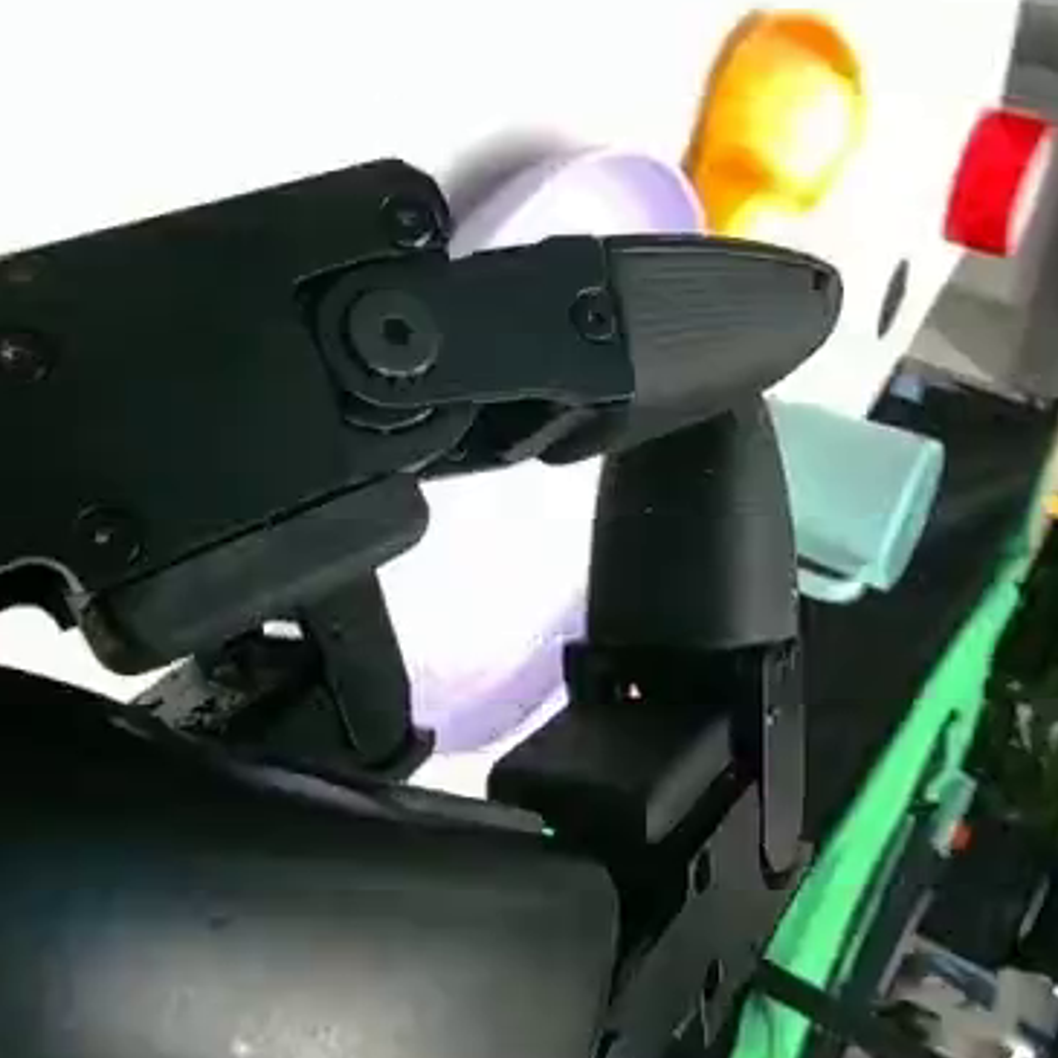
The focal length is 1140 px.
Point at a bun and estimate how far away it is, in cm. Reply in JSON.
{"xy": [772, 97], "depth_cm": 39.4}
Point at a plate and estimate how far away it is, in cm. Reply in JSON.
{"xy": [523, 207], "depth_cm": 27.9}
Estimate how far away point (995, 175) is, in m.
0.774
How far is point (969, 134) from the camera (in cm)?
77.4
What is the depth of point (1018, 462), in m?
1.217
